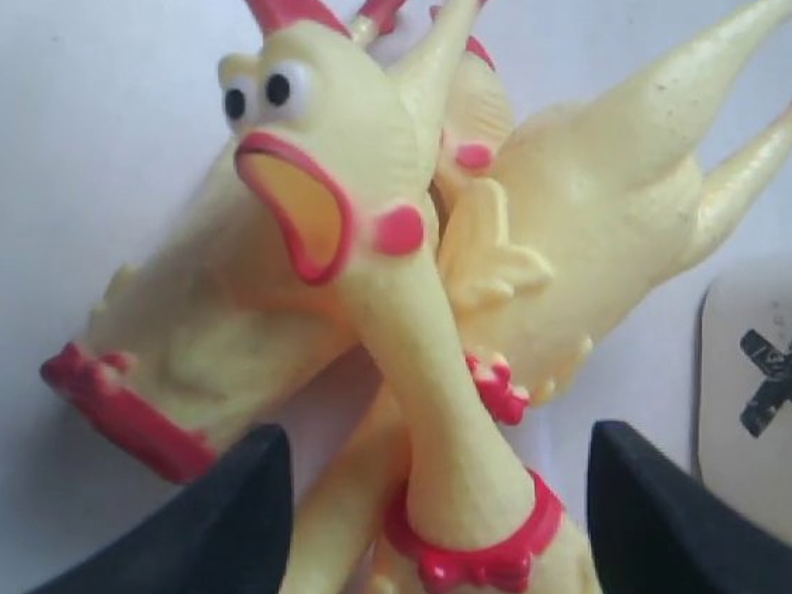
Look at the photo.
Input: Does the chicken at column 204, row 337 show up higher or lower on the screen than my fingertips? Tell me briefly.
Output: In the 2D image, the chicken at column 204, row 337 appears higher than the fingertips.
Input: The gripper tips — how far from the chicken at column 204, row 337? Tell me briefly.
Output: Right now, the chicken at column 204, row 337 is 8.3 cm from the gripper tips.
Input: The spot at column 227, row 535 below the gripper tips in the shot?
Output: Yes.
